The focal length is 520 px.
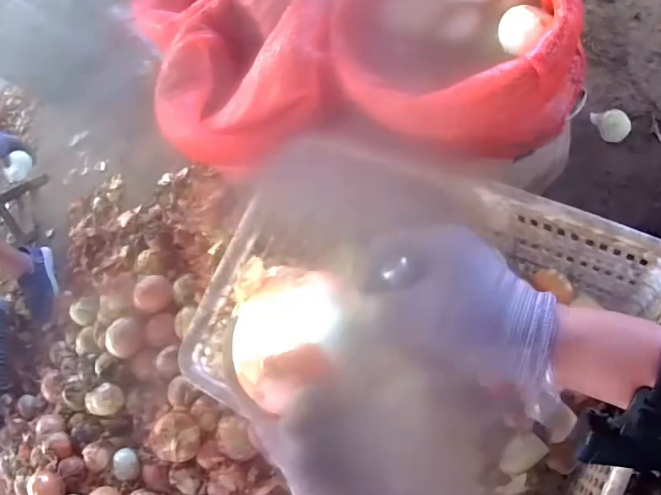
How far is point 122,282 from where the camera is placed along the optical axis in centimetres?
101.9

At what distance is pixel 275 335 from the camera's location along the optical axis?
30.4 cm

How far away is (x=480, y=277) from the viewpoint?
0.272 metres

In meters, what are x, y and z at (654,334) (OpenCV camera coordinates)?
(0.177, 0.045, 0.243)

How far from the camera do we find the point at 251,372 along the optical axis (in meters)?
0.306

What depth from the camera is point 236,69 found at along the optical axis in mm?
722

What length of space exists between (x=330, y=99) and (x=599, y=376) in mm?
467

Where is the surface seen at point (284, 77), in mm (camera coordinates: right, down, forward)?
(-59, -207, 610)

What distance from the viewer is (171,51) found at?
0.761 meters

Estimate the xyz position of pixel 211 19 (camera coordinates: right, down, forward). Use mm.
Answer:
(-195, -367, 765)

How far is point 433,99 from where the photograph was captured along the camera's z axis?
21.96 inches

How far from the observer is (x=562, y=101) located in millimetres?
596

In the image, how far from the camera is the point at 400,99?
569mm
